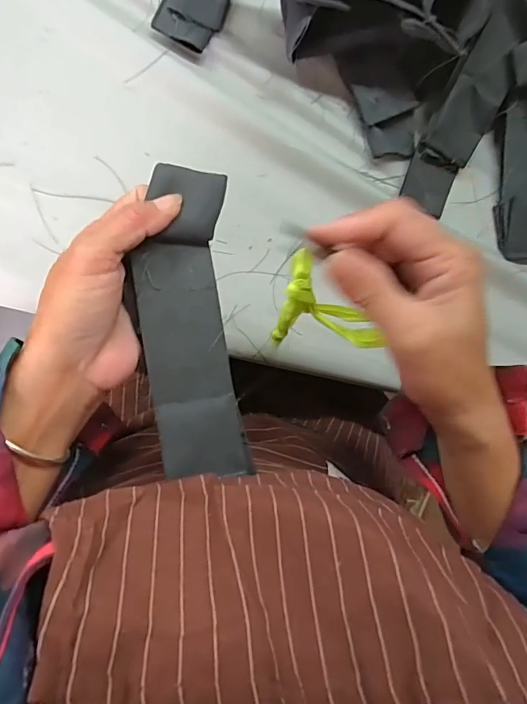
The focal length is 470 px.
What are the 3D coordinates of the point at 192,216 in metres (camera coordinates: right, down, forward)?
(-0.040, -0.075, 0.262)

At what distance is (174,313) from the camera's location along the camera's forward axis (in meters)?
0.27

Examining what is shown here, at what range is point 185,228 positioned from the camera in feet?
0.87

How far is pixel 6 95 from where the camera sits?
0.37 metres

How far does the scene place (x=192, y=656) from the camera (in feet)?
0.51

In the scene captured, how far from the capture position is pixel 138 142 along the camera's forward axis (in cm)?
37.5

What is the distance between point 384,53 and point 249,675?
0.43 m

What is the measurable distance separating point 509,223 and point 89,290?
356 millimetres

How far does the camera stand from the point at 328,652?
0.571ft

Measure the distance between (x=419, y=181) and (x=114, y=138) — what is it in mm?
250

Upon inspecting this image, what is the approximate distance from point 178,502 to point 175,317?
10.2 cm

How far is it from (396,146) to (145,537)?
356mm

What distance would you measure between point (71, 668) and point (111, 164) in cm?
34.3

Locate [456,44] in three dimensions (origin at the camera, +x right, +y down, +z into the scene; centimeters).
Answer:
(14.0, -22.3, 34.1)

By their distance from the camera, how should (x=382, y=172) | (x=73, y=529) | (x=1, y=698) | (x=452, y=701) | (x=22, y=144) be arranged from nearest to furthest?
(x=1, y=698), (x=452, y=701), (x=73, y=529), (x=22, y=144), (x=382, y=172)

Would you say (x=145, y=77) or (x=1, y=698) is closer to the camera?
(x=1, y=698)

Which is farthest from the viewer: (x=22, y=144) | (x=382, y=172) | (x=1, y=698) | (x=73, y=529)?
(x=382, y=172)

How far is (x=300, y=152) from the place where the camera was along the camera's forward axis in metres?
0.39

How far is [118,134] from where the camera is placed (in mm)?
373

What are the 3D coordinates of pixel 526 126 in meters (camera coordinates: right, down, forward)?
(0.221, -0.190, 0.397)

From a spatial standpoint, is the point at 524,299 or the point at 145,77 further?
the point at 524,299

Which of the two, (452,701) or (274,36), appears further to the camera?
(274,36)

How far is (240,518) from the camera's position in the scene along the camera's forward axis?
0.683ft
